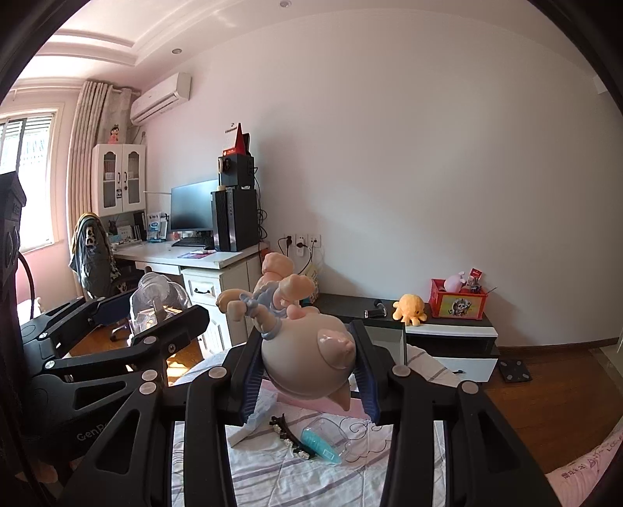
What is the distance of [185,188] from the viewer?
157.6 centimetres

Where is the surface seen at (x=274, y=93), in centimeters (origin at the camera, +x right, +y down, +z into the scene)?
(-22.6, -121.6, 135.6)

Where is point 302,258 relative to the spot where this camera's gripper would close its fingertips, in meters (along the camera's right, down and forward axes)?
(-0.029, -0.092, 1.443)

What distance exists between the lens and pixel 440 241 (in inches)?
50.45

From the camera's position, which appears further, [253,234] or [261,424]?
[253,234]

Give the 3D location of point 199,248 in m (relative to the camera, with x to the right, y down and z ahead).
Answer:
(-0.708, -0.126, 1.479)

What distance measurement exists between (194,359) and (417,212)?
5.704 feet

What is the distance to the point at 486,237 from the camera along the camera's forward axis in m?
1.171

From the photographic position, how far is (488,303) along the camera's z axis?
1.248 metres

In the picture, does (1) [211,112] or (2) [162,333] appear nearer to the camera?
(2) [162,333]

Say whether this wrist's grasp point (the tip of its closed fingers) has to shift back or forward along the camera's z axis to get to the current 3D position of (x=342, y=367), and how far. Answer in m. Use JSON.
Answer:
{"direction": "back", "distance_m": 0.046}

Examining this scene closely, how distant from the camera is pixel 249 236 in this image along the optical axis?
4.766 ft

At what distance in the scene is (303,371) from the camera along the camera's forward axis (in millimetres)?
81

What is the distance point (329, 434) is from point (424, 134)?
1.503 m

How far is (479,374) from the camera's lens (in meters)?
0.999

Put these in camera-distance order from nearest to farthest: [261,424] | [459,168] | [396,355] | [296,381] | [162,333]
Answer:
[296,381], [162,333], [261,424], [396,355], [459,168]

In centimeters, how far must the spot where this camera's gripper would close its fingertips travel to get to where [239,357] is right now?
5.1

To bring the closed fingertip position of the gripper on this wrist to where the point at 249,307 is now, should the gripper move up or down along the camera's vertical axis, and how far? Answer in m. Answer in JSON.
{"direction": "up", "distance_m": 0.021}

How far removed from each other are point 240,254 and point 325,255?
536 mm

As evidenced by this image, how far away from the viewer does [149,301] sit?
0.149 meters

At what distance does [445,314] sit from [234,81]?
7.194 feet

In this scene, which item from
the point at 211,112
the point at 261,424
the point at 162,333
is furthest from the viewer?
the point at 211,112

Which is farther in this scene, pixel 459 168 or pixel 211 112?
pixel 211 112

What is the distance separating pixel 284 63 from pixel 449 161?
4.321 ft

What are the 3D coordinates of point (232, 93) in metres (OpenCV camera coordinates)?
(-0.576, -1.344, 1.443)

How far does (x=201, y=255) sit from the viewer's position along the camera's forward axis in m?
1.315

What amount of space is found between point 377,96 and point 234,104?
1046 mm
